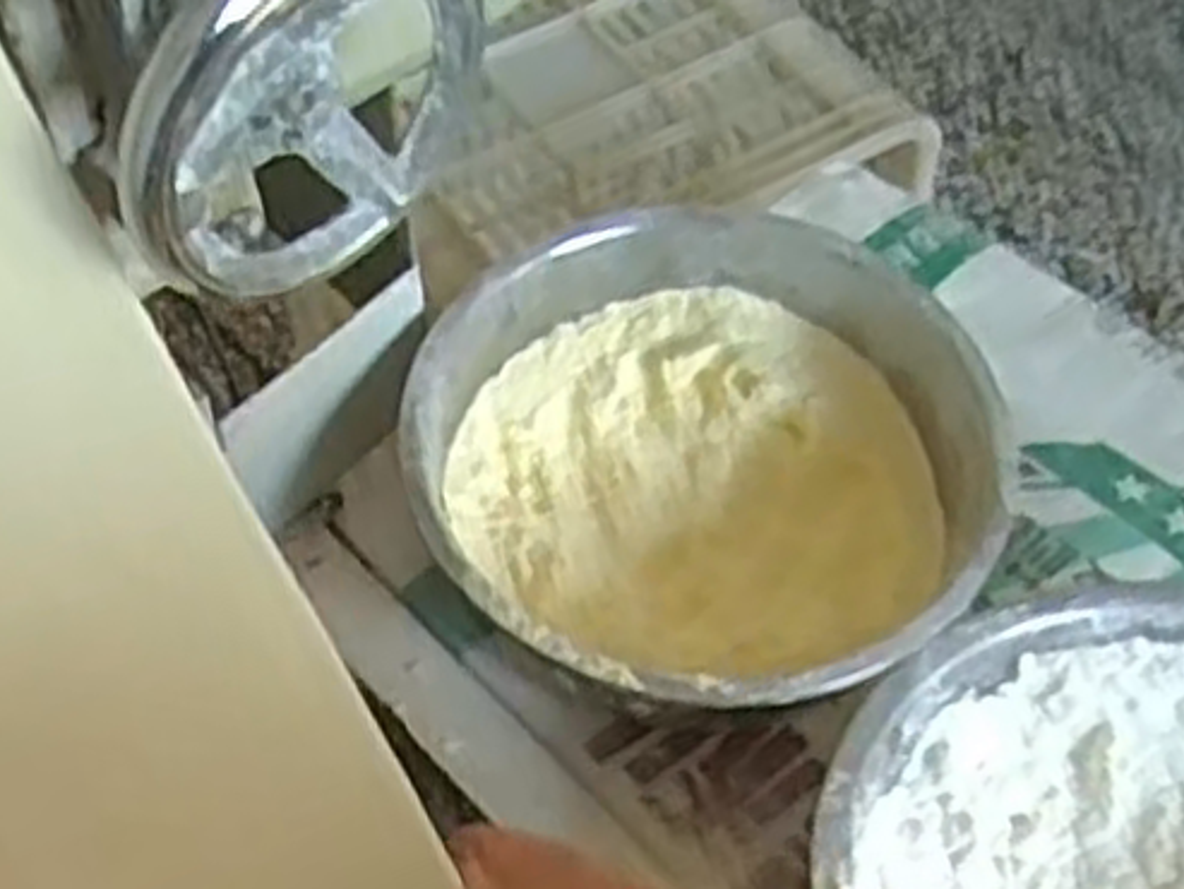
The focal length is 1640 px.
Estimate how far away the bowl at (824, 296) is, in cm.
64.4
